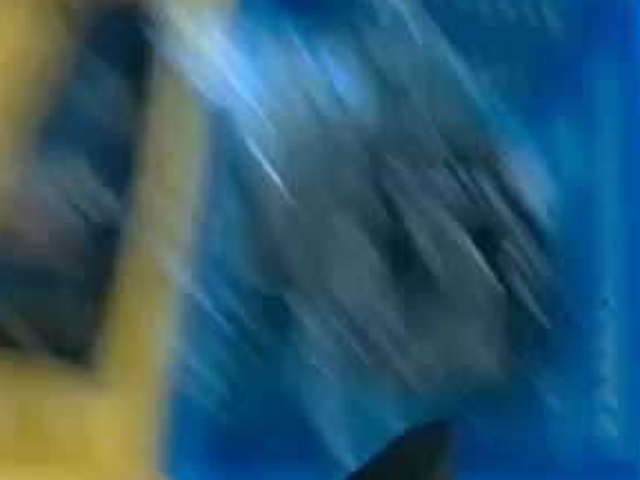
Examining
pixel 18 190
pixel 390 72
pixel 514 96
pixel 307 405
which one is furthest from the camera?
pixel 514 96

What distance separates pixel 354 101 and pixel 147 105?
6.9 cm

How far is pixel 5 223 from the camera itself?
18.4cm

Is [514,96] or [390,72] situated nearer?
[390,72]

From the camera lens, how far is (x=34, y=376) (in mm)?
204

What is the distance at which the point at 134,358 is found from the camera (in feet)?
0.502

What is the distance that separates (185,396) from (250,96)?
6.5 centimetres

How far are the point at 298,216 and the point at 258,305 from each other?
0.020 m

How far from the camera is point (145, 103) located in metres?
0.209

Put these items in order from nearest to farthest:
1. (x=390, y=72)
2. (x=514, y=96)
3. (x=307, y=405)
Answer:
(x=307, y=405), (x=390, y=72), (x=514, y=96)

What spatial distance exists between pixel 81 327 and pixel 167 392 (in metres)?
0.043

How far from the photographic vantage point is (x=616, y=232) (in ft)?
0.617

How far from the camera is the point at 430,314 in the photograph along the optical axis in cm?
15.4

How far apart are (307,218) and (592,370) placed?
9.0 cm

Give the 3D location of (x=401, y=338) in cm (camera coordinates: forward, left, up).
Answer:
(15.1, -1.7, -2.1)

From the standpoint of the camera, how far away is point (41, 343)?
0.185m

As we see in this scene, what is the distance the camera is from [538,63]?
22.9 centimetres

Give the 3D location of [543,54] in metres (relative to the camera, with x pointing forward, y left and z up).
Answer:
(0.226, -0.071, 0.059)

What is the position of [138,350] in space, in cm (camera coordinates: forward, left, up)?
(15.3, 3.5, -2.2)

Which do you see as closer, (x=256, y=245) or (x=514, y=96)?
(x=256, y=245)

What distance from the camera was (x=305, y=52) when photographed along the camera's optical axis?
0.572ft

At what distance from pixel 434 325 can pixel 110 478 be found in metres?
0.071

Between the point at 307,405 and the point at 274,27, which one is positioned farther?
the point at 274,27
